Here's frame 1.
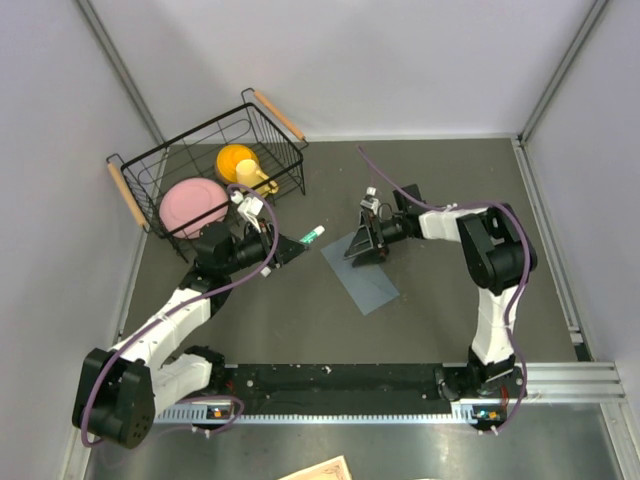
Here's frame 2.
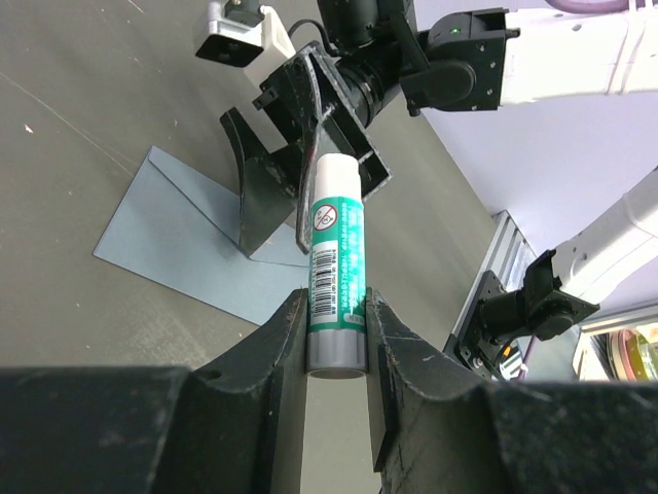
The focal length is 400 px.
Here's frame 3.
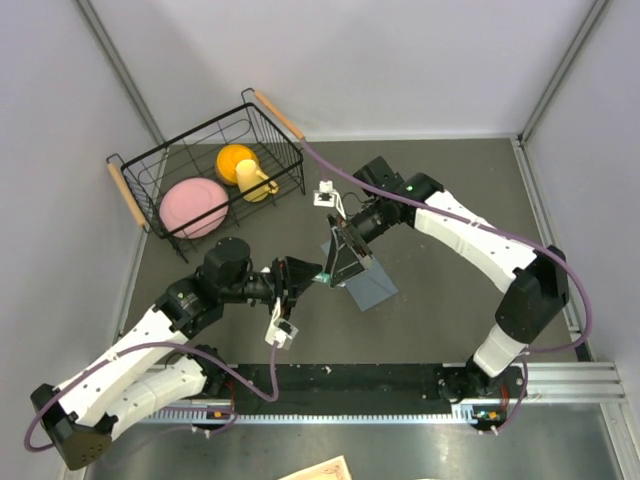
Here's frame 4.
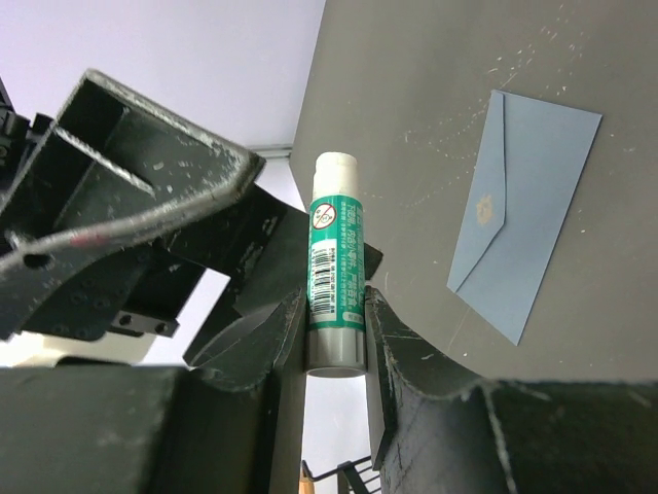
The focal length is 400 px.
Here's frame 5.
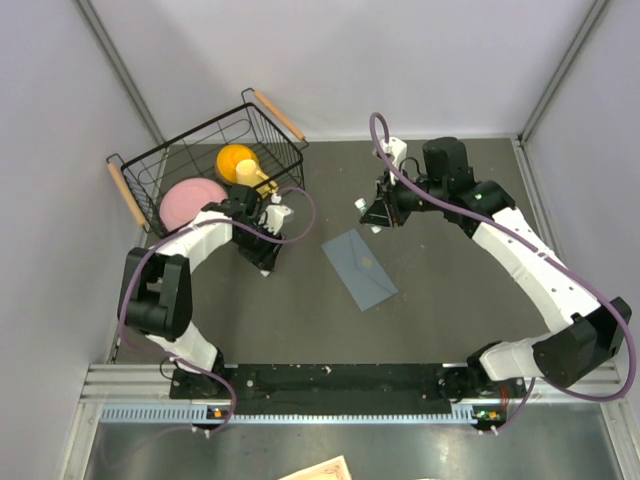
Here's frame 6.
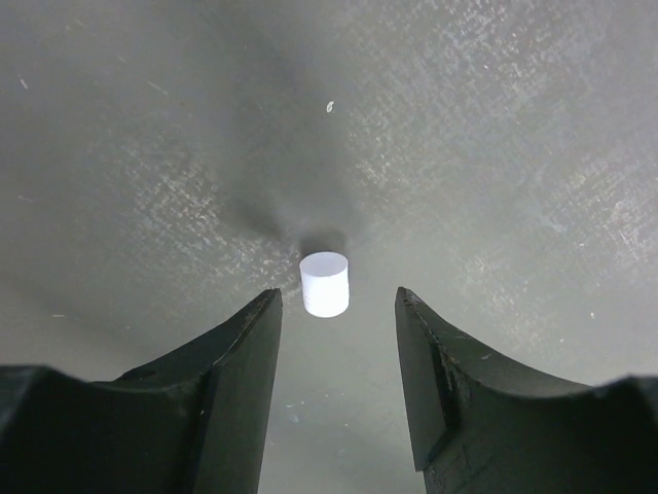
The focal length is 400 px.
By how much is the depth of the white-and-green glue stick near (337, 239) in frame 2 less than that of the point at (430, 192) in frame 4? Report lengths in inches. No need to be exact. 14 inches
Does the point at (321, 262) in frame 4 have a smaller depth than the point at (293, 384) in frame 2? no
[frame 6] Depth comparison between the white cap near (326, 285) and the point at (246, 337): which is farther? the white cap near (326, 285)
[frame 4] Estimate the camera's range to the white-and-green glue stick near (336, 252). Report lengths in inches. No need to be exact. 5 inches
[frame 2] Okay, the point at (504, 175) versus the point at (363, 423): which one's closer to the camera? the point at (363, 423)
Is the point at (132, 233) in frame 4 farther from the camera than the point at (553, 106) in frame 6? no
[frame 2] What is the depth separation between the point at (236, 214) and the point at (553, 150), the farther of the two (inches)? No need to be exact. 14 inches
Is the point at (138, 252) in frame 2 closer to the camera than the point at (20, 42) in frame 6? no
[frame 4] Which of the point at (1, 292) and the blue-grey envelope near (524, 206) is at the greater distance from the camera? the blue-grey envelope near (524, 206)
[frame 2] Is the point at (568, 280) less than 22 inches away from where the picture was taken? yes
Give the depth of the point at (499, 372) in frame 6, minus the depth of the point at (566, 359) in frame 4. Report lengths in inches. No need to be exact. -10 inches
